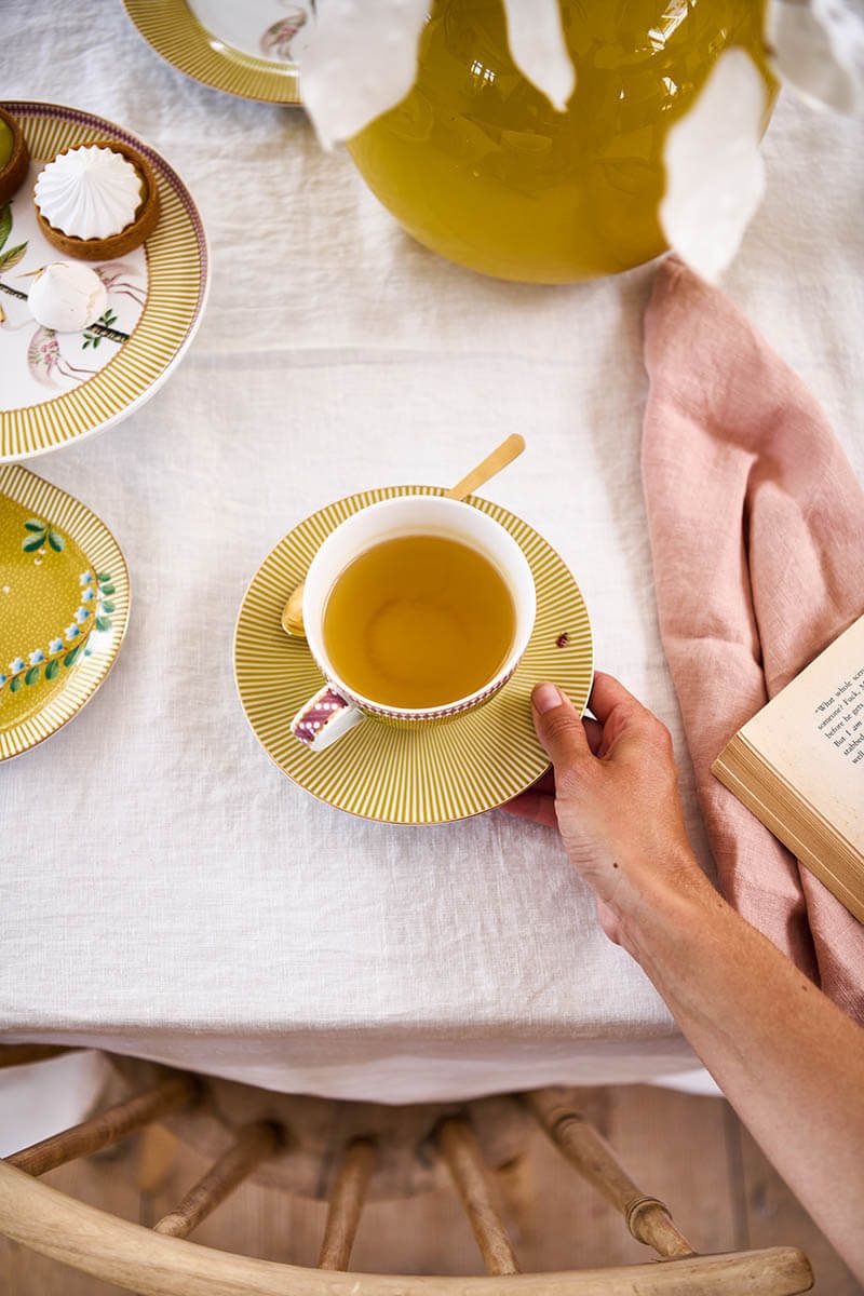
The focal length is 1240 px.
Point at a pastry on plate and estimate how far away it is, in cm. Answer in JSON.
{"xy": [97, 200], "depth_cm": 57.0}
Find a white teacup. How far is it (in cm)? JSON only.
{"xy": [361, 539], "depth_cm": 53.8}
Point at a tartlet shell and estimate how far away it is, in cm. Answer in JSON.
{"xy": [124, 233], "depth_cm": 57.5}
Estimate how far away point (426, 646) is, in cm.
54.4
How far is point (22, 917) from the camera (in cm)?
53.7
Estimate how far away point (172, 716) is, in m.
0.568
